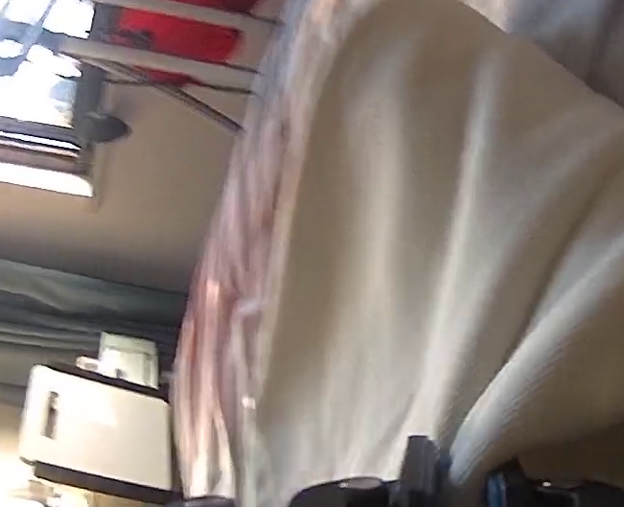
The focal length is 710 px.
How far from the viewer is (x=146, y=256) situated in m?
2.074

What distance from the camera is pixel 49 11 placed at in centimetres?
114.9

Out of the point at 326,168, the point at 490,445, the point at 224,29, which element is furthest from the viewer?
the point at 224,29

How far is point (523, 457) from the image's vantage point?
0.117m

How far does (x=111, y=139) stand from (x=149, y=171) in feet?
0.476

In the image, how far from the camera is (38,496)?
6.161 ft

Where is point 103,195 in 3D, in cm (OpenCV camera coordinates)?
(-59.2, -16.5, 195.1)

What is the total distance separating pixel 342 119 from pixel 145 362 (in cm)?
180.2

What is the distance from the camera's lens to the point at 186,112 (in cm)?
181.2

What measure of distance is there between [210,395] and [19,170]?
151.3 centimetres

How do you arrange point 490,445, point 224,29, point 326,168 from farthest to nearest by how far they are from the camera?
point 224,29 → point 326,168 → point 490,445

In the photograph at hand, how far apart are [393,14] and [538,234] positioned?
0.401 ft

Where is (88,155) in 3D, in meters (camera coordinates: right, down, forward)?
(-0.628, -0.271, 1.914)

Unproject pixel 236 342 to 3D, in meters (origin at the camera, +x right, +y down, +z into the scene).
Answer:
(-0.069, 0.078, 0.634)

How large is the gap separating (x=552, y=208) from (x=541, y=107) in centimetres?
3.9

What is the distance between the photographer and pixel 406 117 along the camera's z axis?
0.706 ft

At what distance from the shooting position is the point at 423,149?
0.707 feet

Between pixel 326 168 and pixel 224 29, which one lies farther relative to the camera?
pixel 224 29

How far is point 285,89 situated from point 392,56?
16.55 inches

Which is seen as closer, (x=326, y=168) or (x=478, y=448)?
(x=478, y=448)

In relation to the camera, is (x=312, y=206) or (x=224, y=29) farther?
(x=224, y=29)

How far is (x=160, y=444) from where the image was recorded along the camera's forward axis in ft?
5.262

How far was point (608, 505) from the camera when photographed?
0.085m
